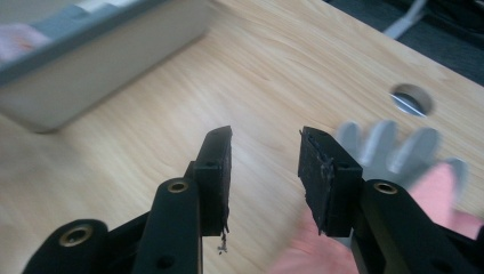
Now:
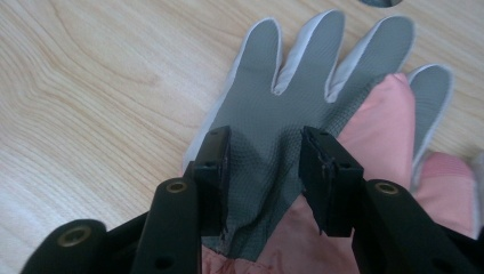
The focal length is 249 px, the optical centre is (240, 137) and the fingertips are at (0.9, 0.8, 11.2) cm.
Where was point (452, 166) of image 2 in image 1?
[472, 221]
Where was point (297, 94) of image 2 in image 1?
[373, 168]
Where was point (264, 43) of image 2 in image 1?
[349, 135]
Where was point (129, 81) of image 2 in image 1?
[267, 147]
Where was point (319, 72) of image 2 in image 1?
[383, 155]
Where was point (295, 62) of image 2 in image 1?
[367, 146]
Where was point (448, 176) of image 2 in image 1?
[468, 226]
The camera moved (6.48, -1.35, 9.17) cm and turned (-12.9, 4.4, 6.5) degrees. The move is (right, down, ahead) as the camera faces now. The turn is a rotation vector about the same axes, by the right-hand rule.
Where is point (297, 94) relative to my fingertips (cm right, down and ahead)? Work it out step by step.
Same point in image 1: (373, 168)
Lens distortion: small
Without the rotation = (373, 168) rotated by (12.9, -4.4, -6.5) degrees = (349, 98)
Shift in x = 349 - 297 = 52 px
Pixels from centre = 349 - 240 = 109 px
Depth = (focal length * move right - pixels from centre * move ahead) / shift = (249 * 6.48 - 109 * 9.17) / 52 = (1613.52 - 999.53) / 52 = 613.99 / 52 = 11.8 cm
Right of the camera = (x - centre x) * depth / focal length = (297 - 240) * 11.8 / 249 = 2.7 cm
Down from the camera = (y - centre y) * depth / focal length = (94 - 137) * 11.8 / 249 = -2.0 cm
From the fingertips = (right, down, depth) - fingertips = (2.7, -2.0, 11.8) - (0.9, 0.8, 11.2) = (1.8, -2.8, 0.6) cm
Would closing now pinch that exact spot? no
